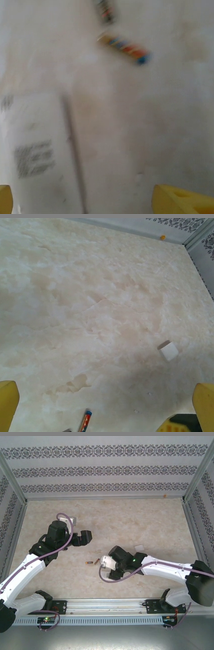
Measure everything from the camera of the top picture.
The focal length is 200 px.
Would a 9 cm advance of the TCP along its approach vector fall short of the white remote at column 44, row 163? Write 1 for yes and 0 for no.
0
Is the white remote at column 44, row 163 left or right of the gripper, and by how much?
Around 2.6 cm left.
